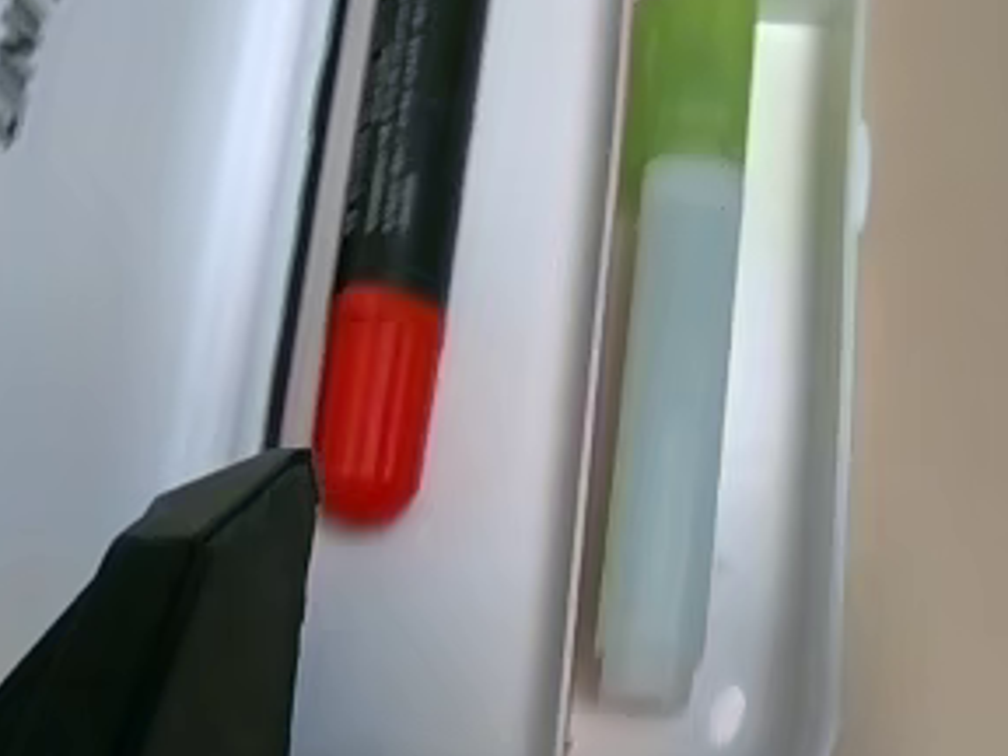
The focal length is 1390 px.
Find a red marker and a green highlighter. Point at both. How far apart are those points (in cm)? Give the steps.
Red marker: pixel (421, 68), depth ≈ 21.2 cm
Green highlighter: pixel (694, 22), depth ≈ 22.9 cm
Gap in the image plane ≈ 4.5 cm
Depth gap = 22.9 − 21.2 = 1.7 cm
Distance = √(gap in the image plane² + depth gap²) = √(4.5² + 1.7²) = 4.8 cm
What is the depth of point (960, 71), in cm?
24.3
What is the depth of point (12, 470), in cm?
16.9
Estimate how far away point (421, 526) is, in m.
0.213
